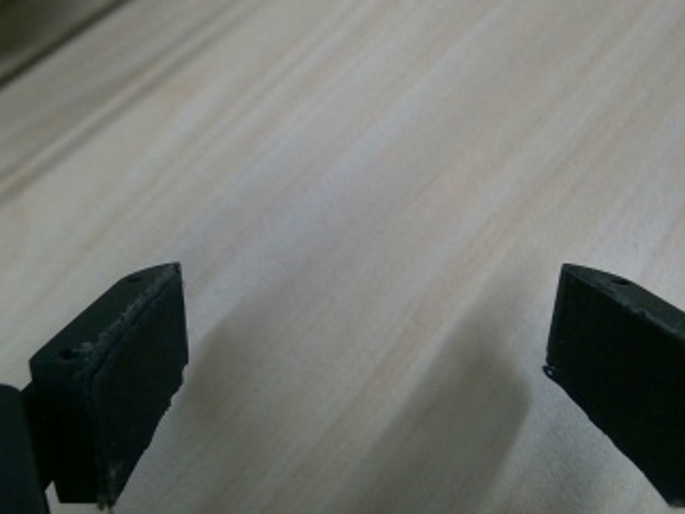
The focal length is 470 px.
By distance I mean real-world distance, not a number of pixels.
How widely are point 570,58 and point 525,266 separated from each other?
0.076 m

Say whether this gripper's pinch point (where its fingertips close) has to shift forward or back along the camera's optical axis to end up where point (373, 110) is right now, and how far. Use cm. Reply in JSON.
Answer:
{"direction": "forward", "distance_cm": 2.6}

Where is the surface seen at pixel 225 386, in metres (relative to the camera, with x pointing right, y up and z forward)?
(-0.028, -0.031, 0.109)

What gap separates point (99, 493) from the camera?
62 millimetres

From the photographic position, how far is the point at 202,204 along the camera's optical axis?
126 mm

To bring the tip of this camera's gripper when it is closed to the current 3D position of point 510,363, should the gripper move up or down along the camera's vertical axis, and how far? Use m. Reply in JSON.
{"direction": "down", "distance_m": 0.018}

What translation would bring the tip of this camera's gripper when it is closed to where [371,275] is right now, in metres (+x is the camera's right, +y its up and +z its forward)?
(0.001, 0.003, 0.007)

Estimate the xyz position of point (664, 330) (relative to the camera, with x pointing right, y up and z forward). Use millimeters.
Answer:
(47, -11, 69)

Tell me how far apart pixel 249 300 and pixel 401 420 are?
0.047 meters

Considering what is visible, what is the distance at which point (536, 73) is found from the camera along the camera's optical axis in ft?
0.487

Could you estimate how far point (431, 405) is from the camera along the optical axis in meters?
0.110

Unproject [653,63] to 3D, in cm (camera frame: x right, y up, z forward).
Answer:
(10.1, 6.3, 15.2)

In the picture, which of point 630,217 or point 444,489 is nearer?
point 444,489

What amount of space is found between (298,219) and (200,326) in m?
0.038

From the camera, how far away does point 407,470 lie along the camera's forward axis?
0.104 meters

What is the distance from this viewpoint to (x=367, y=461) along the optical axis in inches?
4.12

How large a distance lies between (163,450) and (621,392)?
0.093 m

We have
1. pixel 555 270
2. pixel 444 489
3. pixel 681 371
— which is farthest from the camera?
pixel 555 270

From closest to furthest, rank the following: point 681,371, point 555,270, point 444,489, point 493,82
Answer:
point 681,371, point 444,489, point 555,270, point 493,82

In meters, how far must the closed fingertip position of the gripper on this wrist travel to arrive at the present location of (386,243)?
0.016

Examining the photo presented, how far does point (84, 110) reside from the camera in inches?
5.33

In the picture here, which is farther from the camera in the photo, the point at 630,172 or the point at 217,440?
the point at 630,172

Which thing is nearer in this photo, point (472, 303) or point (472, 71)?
point (472, 303)

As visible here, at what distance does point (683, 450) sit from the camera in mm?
67

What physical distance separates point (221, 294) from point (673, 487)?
0.095 m

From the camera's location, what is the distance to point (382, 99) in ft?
0.464
